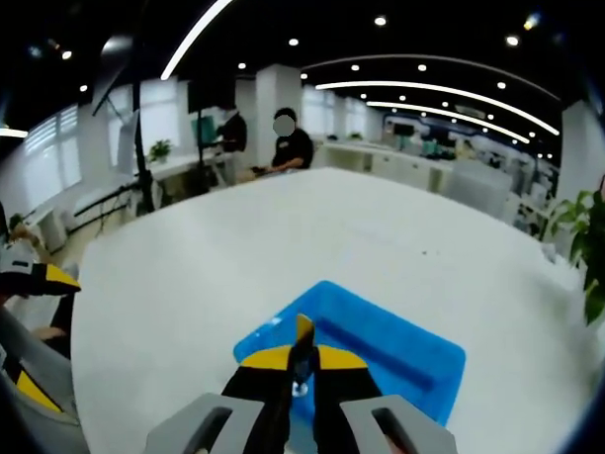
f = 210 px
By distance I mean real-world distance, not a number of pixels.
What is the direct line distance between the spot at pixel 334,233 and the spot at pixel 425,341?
30.1 centimeters
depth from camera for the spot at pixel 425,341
14.5 centimeters
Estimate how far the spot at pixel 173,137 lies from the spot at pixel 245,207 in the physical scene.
387.0 centimeters
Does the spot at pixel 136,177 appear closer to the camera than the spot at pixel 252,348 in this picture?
no
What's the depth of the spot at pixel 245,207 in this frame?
56.8 centimeters
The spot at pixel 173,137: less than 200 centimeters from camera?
no
